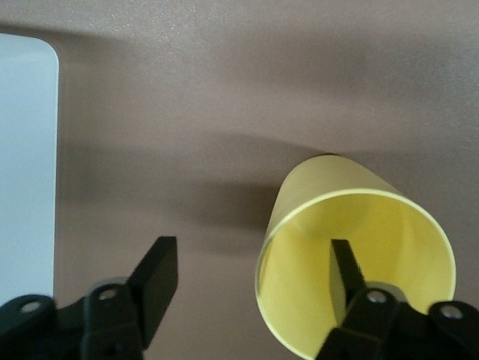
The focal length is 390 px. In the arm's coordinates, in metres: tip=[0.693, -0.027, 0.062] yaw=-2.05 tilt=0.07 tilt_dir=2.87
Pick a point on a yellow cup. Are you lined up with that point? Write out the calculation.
Yellow cup: pixel (411, 258)
Going straight down, the gripper lands at: (252, 270)
Error right in the picture ≈ 0.073 m
Error up in the picture ≈ -0.004 m
Picture right, in the arm's axes = (cos(yaw), sin(yaw)) = (cos(-2.05), sin(-2.05)) = (-0.461, -0.887)
Picture up, in the arm's axes = (-sin(yaw), cos(yaw)) = (0.887, -0.461)
Move = error right × picture right + error up × picture up = 0.073 × (-0.461, -0.887) + (-0.004) × (0.887, -0.461) = (-0.037, -0.063) m
Goal = tip + move = (0.693, -0.027) + (-0.037, -0.063) = (0.656, -0.090) m
Distance to move = √((-0.037)² + (-0.063)²) = 0.073 m
Lined up (within 0.02 m)? 0.073 ≥ 0.02, so no
